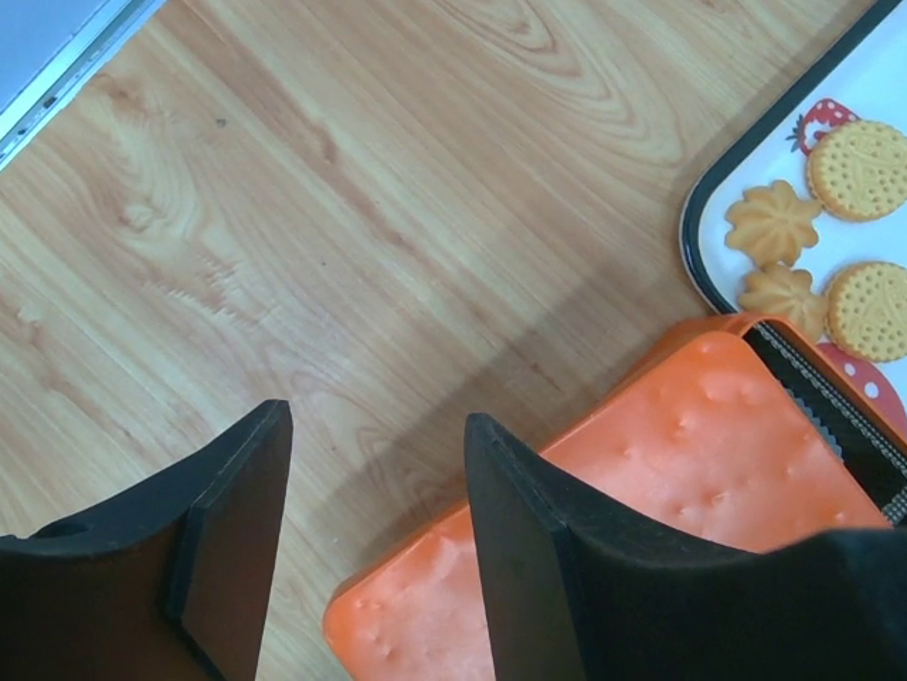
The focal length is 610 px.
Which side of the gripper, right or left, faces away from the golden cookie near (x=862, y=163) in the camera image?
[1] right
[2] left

[2] left

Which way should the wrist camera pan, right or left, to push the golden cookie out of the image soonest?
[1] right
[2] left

[2] left

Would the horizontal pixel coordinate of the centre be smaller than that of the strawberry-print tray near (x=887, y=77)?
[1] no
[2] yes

[2] yes

